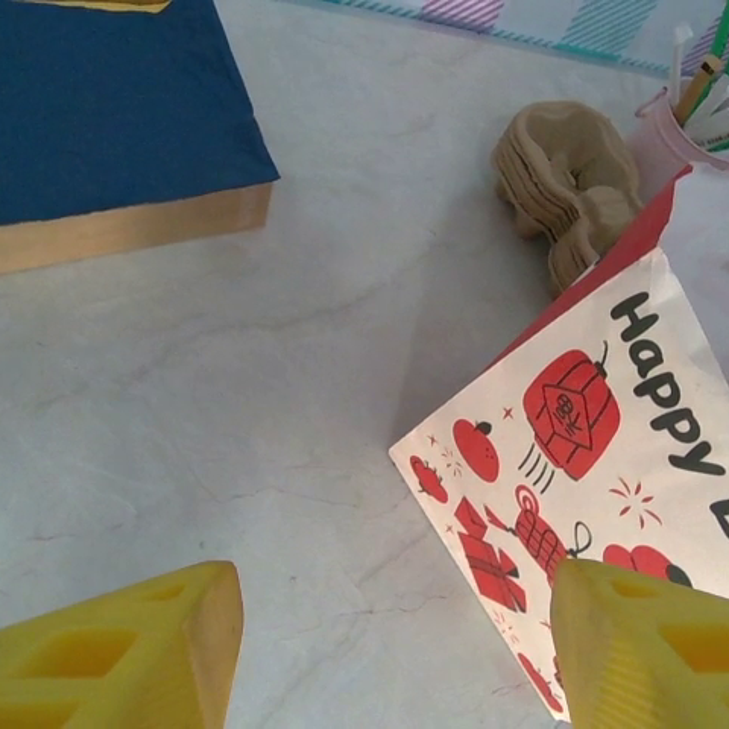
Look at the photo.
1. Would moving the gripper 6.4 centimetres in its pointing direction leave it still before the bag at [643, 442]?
yes
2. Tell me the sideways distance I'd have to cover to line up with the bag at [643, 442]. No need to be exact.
9 centimetres right
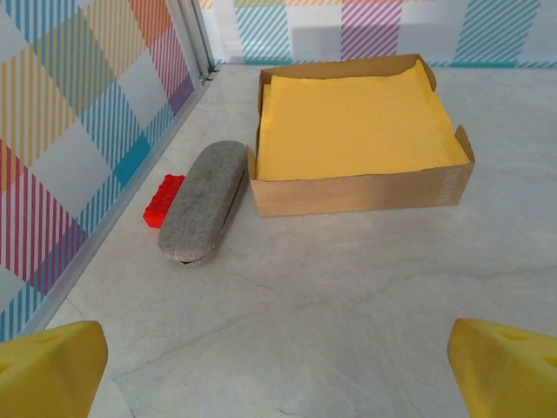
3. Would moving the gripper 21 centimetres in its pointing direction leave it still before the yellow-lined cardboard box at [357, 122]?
yes
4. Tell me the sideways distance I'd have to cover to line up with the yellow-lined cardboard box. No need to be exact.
10 centimetres right
